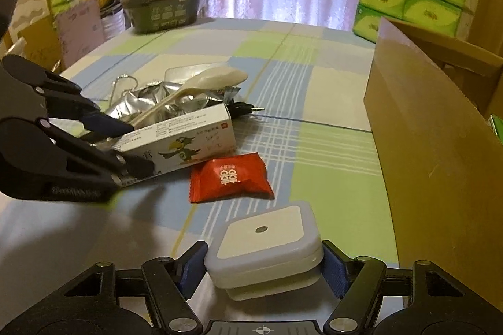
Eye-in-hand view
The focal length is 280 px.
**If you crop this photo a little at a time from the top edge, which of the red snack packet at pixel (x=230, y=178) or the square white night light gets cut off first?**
the red snack packet

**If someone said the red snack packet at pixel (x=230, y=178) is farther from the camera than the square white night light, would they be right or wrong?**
right

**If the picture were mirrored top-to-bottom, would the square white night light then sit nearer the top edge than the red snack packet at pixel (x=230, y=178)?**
yes

